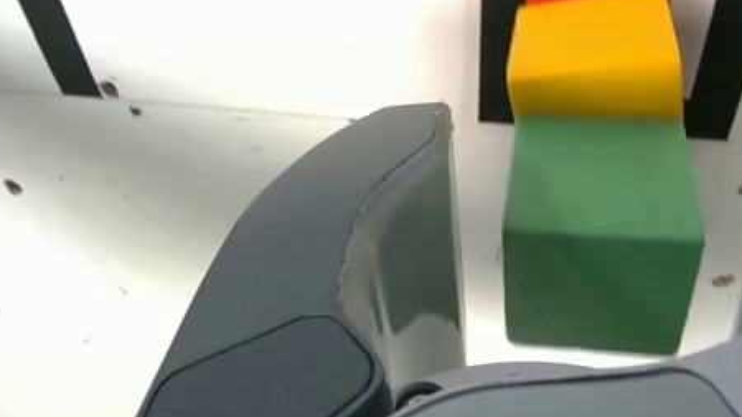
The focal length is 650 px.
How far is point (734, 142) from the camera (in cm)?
24.9
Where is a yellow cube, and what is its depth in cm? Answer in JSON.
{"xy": [589, 53], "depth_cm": 15.6}
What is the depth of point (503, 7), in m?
0.23
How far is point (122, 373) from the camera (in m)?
0.44
